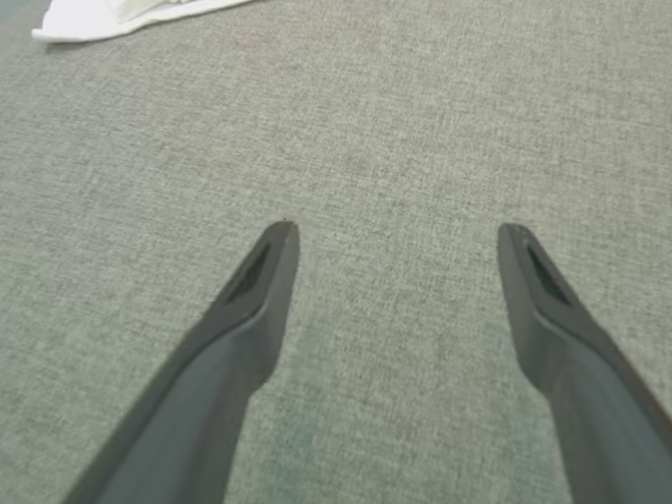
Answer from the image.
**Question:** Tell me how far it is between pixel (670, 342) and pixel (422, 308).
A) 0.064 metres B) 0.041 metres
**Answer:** A) 0.064 metres

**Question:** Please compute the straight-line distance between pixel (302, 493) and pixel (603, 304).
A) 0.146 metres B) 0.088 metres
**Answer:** B) 0.088 metres

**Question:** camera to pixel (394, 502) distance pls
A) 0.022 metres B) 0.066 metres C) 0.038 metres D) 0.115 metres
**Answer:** D) 0.115 metres

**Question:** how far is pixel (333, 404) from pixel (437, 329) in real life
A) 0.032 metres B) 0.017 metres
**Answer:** A) 0.032 metres

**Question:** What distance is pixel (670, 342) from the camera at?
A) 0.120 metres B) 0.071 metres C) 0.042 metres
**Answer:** A) 0.120 metres

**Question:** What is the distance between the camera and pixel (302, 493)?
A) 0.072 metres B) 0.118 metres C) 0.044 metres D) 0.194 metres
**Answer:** B) 0.118 metres

